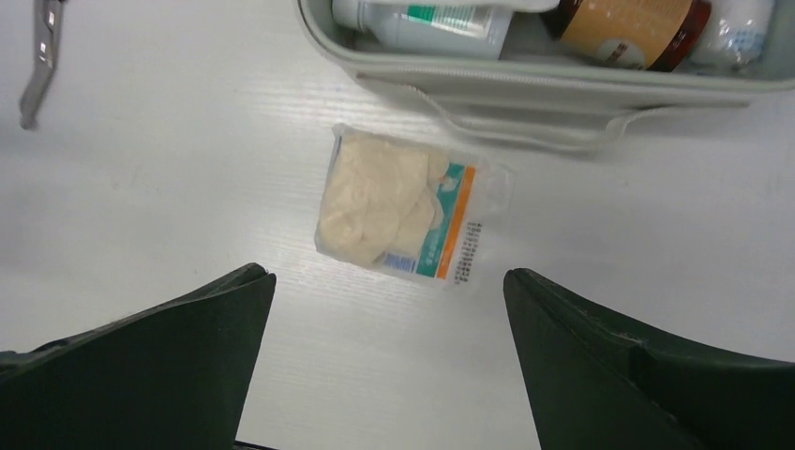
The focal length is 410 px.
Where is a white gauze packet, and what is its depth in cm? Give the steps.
Location: (415, 196)
Edges: (325, 190), (500, 230)
Apparent size = √((500 - 325)² + (230 - 190)²) = 180 px
Actual size ≈ 12.3 cm
Depth = focal length · actual size / apparent size = 410 · 12.3 / 180 = 28.0 cm
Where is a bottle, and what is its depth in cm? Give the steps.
Location: (440, 30)
Edges: (342, 26), (505, 33)
Apparent size = √((505 - 342)² + (33 - 26)²) = 163 px
Actual size ≈ 9.2 cm
Depth = focal length · actual size / apparent size = 410 · 9.2 / 163 = 23.1 cm
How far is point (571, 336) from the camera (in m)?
0.094
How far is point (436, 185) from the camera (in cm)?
27.6
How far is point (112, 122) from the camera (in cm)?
30.2
